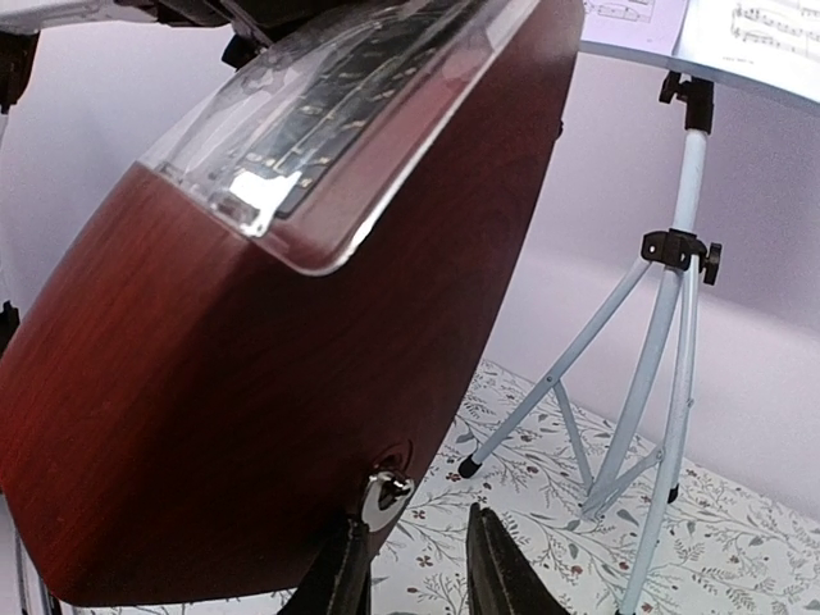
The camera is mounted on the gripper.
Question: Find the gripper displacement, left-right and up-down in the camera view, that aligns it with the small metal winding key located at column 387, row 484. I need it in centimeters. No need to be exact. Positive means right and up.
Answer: -1, 1

